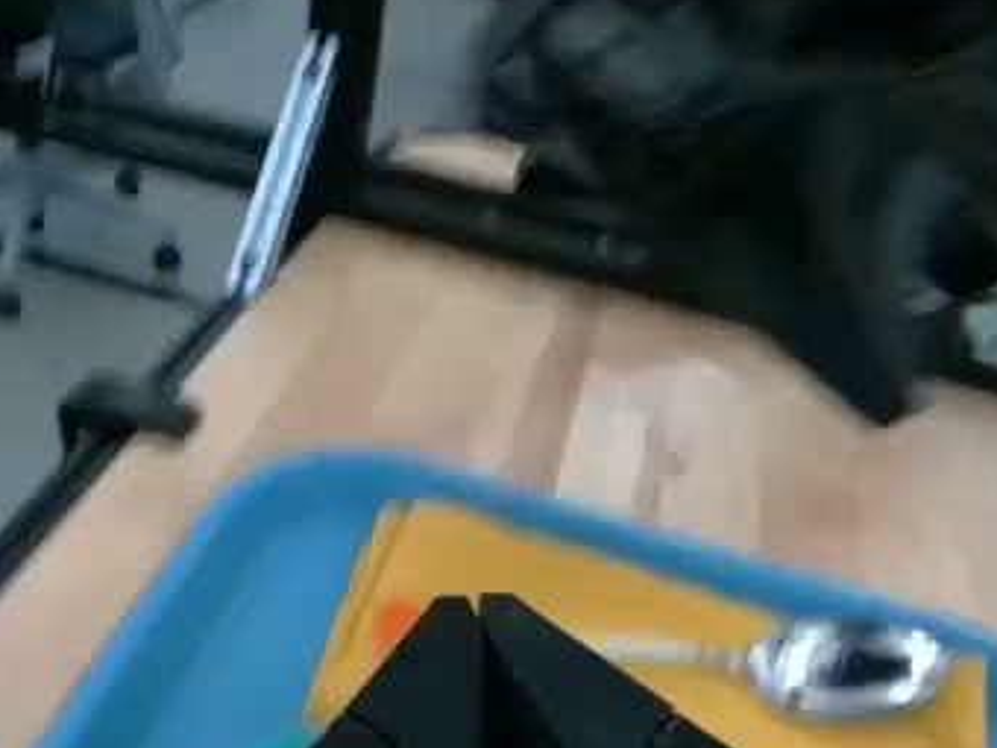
When adding a border on one side to centre the spoon at (843, 664), which side gets the border, right or left?
right

A person stands in front of the camera, facing it. Which of their hands, left or right, is nearer to the spoon at (843, 664)?
left

